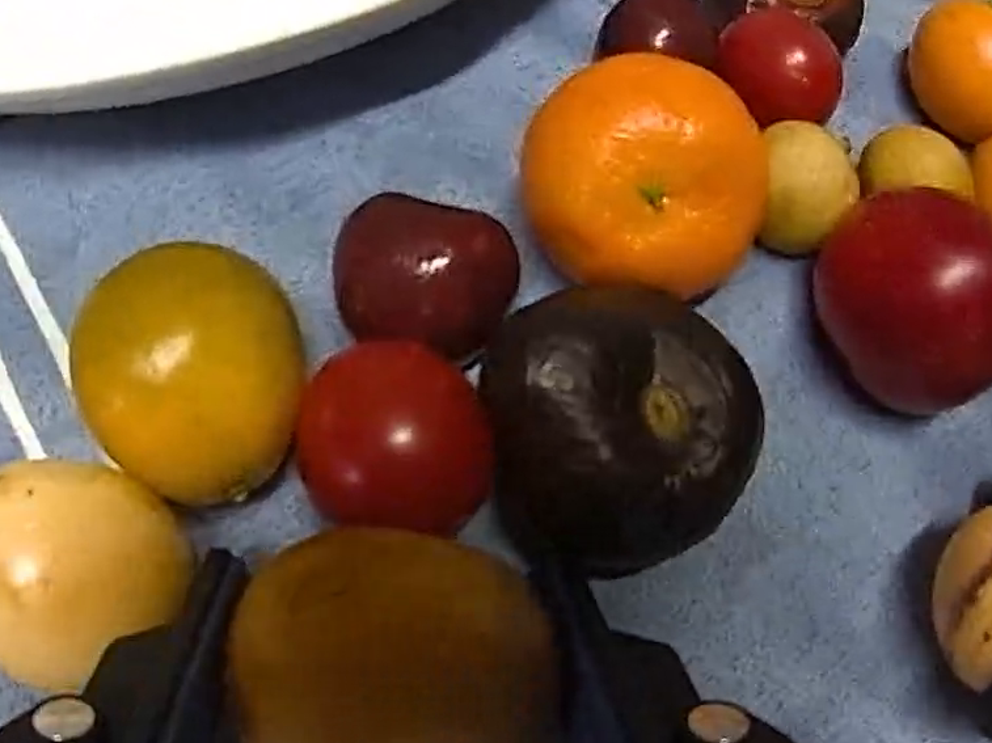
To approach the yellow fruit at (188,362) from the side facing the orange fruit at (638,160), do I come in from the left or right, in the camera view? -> right
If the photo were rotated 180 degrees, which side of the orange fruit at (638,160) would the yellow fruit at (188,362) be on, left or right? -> right
